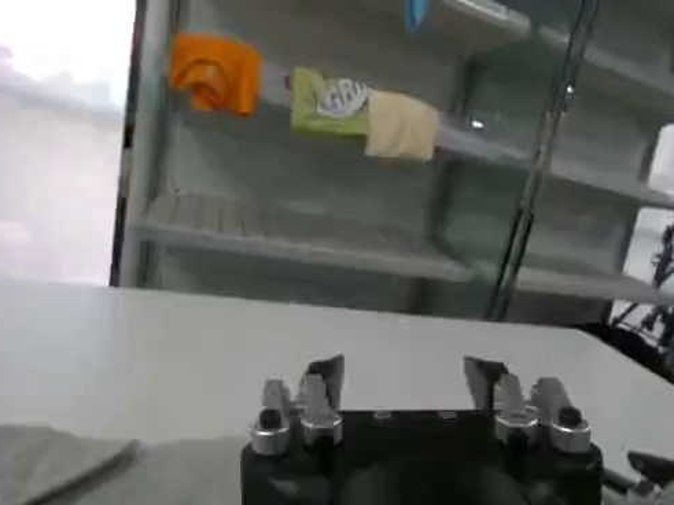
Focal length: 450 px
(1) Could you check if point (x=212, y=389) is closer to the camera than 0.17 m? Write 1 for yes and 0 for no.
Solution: 0
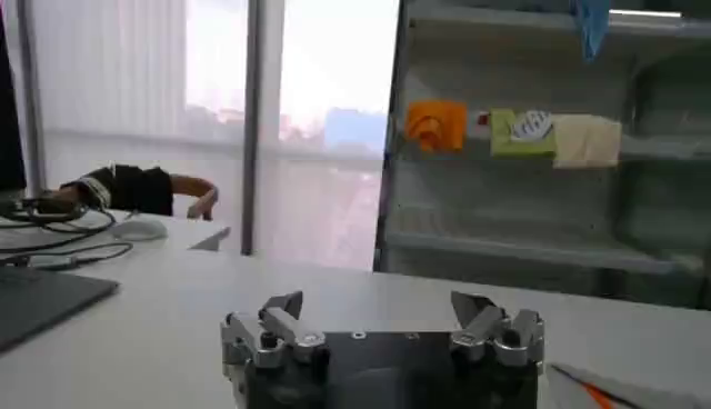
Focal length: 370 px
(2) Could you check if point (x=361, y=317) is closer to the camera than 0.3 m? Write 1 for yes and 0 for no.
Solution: 0
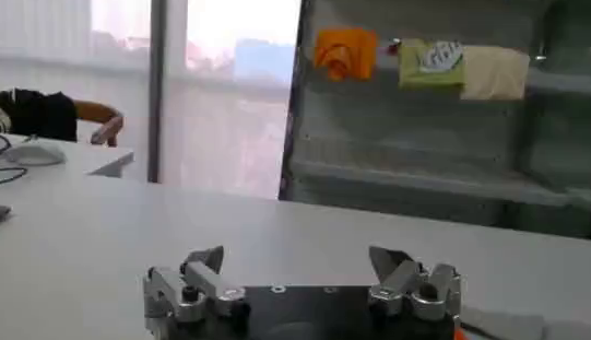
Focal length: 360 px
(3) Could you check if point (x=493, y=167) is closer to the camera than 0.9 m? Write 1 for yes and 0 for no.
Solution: 0
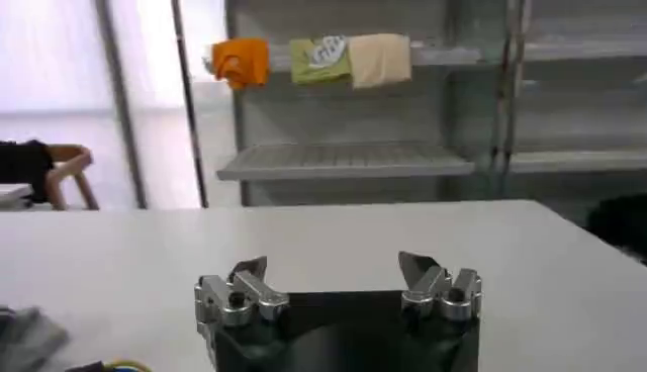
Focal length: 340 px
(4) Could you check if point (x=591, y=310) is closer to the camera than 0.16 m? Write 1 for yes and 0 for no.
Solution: 0
